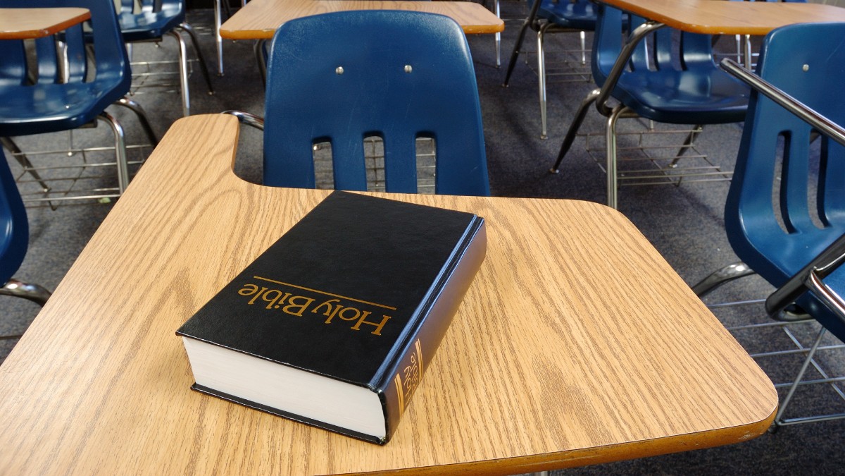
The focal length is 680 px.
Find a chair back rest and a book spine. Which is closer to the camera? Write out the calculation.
Chair back rest: at (373, 100), depth ~ 108.6 cm
Book spine: at (431, 328), depth ~ 55.0 cm
Compare the depths: 55.0 < 108.6
Closer: book spine
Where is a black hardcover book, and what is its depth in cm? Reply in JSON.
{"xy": [339, 313], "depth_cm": 53.2}
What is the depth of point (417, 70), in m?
1.062
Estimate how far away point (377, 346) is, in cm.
50.0
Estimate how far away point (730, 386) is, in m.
0.555
